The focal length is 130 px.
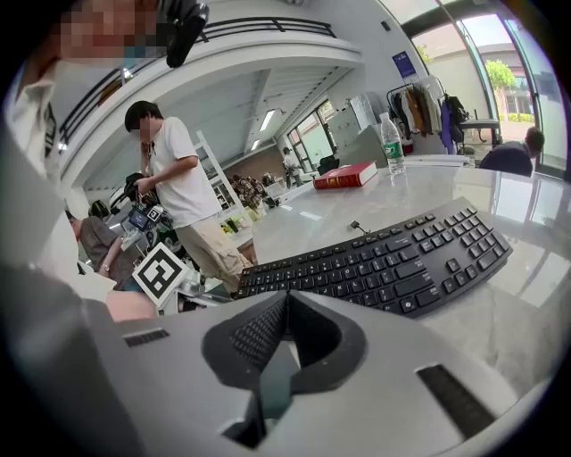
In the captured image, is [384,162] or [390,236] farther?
[384,162]

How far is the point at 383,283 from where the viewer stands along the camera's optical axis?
0.136m

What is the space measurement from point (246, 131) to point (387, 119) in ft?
15.591

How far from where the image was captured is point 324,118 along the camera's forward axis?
11.555ft

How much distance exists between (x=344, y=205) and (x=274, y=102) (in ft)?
13.154

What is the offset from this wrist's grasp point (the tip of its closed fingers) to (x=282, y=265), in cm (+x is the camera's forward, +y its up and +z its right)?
(12.3, -1.6, -0.2)

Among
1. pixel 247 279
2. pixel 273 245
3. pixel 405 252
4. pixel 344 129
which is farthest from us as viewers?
pixel 344 129

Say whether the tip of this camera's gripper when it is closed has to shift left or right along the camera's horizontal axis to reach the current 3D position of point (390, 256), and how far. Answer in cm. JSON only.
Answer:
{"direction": "right", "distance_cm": 14.3}

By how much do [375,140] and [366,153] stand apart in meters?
0.352

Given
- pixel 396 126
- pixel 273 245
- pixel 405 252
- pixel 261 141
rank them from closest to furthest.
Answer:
1. pixel 405 252
2. pixel 273 245
3. pixel 396 126
4. pixel 261 141

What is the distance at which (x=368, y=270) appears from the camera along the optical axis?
0.154 m

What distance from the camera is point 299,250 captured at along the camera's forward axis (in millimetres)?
316

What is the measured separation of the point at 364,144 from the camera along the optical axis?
231.4cm

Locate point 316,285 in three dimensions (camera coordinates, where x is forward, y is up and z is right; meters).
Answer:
(0.177, -0.082, 0.040)

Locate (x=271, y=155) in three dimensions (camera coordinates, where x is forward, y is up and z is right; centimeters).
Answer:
(508.9, 284.7, -64.2)

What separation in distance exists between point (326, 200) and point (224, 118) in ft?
11.822

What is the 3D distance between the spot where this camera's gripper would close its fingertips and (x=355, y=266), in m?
0.117

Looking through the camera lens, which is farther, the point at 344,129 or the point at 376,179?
the point at 344,129

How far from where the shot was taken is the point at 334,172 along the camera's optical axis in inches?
25.45

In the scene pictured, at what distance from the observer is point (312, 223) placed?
0.400 m

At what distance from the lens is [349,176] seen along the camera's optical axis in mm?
491

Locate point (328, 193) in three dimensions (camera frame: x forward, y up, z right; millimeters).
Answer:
(568, 144, 180)

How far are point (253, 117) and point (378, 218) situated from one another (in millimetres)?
4290

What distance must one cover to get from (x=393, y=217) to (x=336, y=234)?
133 millimetres

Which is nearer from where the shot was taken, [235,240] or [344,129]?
[235,240]

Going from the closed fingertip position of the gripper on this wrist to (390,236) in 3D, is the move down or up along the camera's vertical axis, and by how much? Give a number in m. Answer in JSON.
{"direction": "up", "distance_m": 0.038}

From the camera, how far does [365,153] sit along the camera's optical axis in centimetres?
241.5
